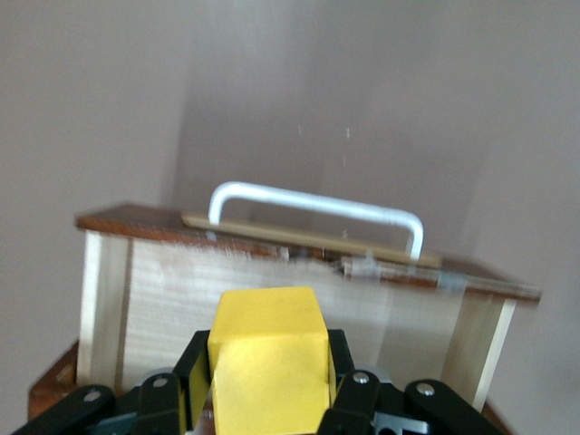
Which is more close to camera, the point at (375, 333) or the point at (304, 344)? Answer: point at (304, 344)
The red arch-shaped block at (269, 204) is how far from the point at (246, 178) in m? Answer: no red arch-shaped block in view
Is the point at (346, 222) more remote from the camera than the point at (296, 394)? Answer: yep
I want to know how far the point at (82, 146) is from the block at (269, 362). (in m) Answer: 0.359
